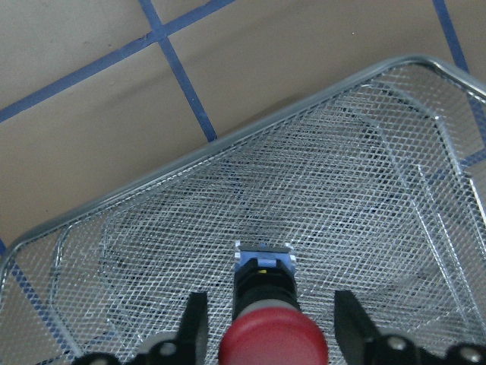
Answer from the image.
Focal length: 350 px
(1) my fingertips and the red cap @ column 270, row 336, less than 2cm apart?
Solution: nope
